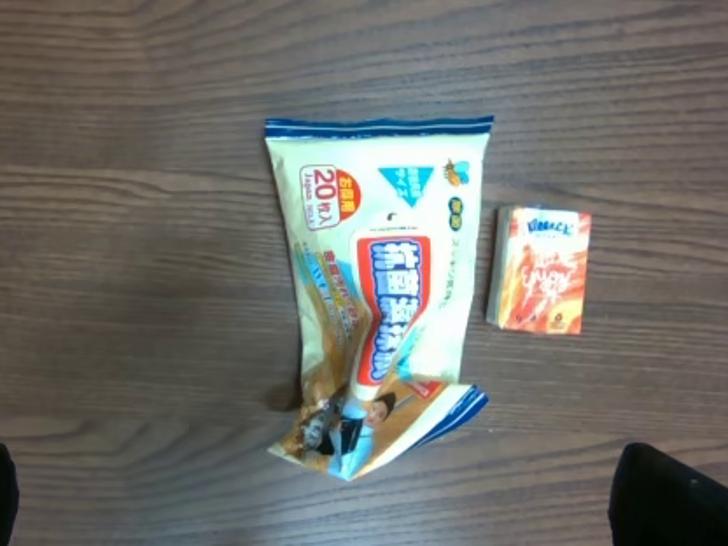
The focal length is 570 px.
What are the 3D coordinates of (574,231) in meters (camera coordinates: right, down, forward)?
(0.123, -0.024, 0.352)

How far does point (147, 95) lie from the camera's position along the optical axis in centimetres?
34.3

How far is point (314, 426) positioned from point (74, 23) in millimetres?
287

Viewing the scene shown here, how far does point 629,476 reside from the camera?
0.090 metres

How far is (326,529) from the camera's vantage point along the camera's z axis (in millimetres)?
372

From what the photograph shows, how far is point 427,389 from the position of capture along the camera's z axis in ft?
1.139

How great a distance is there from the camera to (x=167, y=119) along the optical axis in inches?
13.60

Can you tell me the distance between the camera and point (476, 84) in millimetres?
371

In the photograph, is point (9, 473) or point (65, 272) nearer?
point (9, 473)

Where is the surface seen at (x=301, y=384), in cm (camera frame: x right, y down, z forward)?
(-4.0, 7.1, 36.1)

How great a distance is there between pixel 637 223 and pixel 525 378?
124 mm

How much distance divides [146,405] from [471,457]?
21.5 cm

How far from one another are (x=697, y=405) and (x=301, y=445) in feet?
0.875

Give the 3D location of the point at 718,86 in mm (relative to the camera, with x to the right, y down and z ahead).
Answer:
(227, -121, 391)

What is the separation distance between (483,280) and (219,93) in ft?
0.676

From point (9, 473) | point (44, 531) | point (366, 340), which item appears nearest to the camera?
point (9, 473)

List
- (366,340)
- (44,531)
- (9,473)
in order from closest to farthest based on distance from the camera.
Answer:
(9,473), (366,340), (44,531)

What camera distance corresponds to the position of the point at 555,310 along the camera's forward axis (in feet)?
1.165

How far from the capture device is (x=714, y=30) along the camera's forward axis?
0.389 metres

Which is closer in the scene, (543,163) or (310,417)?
(310,417)

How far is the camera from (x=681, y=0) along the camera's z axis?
1.265 ft

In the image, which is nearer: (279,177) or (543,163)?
(279,177)

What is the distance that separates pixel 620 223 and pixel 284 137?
0.224 meters
